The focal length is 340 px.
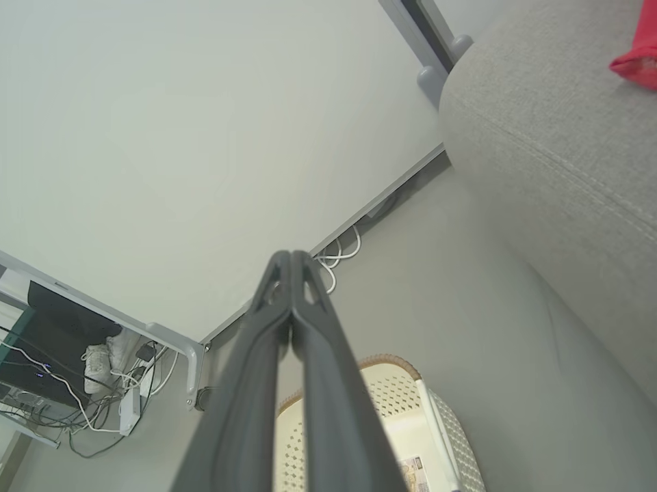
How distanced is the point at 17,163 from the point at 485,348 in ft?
3.118

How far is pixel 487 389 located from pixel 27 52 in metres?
0.940

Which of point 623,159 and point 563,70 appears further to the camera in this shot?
point 563,70

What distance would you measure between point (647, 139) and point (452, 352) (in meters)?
0.454

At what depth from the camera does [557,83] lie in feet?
0.849

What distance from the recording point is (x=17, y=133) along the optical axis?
581 mm

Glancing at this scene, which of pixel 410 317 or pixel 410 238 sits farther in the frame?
pixel 410 238

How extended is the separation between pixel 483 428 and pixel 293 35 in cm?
70.4

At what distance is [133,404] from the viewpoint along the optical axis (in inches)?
46.93

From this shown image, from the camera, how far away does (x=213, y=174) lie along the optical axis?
2.342ft

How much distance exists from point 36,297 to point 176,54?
4.847ft

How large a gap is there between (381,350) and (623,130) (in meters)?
0.544

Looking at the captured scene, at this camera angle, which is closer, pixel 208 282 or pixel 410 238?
pixel 410 238

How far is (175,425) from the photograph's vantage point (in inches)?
39.51

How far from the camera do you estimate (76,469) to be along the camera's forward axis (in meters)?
1.324

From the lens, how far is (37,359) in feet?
4.691

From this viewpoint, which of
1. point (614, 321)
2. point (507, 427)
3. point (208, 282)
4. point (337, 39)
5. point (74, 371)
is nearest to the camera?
point (614, 321)

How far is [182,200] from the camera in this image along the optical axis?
735 mm

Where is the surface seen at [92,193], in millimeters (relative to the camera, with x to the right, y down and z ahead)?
(-521, -116, 683)

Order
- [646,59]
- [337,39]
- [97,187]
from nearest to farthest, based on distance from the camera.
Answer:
1. [646,59]
2. [337,39]
3. [97,187]

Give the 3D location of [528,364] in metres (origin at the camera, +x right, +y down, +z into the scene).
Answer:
(0.283, 0.169, 0.499)

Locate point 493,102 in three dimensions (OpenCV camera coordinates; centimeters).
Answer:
(14.9, -13.1, 31.5)

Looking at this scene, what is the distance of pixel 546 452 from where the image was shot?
429 millimetres
